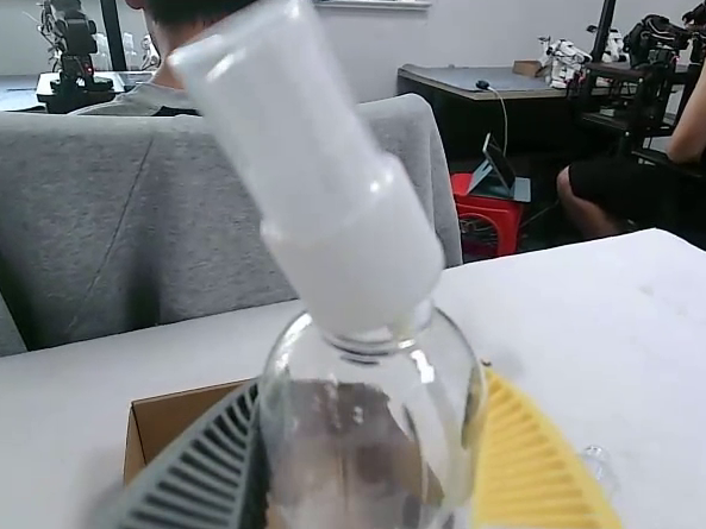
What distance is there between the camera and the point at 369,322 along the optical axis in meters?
0.132

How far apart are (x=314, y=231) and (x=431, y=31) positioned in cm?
269.7

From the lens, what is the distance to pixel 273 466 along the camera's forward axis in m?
0.144

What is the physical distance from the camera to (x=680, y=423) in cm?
38.0

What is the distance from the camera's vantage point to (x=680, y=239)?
2.132 ft

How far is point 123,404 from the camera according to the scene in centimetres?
39.5

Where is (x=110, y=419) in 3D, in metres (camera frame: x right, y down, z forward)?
(-0.172, 0.110, 0.383)

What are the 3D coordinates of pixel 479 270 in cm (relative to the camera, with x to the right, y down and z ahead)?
(13.5, 0.6, 57.3)

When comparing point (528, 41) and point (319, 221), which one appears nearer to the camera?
point (319, 221)

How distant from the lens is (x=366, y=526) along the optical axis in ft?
0.462

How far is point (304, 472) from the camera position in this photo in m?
0.142

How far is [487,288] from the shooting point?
1.764 ft

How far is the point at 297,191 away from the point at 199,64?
0.031 metres

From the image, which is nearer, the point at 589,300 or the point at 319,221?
the point at 319,221

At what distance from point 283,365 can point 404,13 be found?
2.628 m

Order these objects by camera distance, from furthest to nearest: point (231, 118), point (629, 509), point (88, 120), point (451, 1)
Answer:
point (451, 1) > point (88, 120) > point (629, 509) > point (231, 118)

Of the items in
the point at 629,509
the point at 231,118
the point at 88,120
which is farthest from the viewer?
the point at 88,120

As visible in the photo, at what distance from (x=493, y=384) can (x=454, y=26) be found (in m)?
2.728

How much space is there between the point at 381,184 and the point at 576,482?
3.13 inches

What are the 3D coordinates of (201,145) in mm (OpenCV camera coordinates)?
(-127, -100, 456)

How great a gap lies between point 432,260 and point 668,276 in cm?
53.4

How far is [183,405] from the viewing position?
1.129 ft

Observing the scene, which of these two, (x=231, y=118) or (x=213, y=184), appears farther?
(x=213, y=184)
